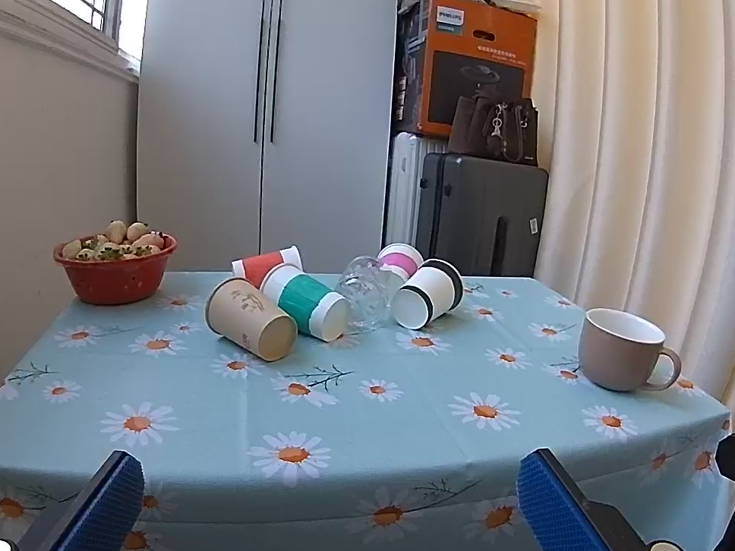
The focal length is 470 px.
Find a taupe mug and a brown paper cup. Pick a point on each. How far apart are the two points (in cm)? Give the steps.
Taupe mug: at (624, 347), depth ≈ 42.2 cm
Brown paper cup: at (240, 313), depth ≈ 48.0 cm
Difference across the image ≈ 40.1 cm
Depth difference = 48.0 - 42.2 = 5.8 cm
Total distance = √(difference across the image² + depth difference²) = √(40.1² + 5.8²) = 40.5 cm
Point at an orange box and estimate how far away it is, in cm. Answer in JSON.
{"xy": [459, 45], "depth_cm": 141.7}
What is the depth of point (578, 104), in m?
1.234
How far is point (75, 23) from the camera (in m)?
0.929
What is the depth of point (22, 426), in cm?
33.1
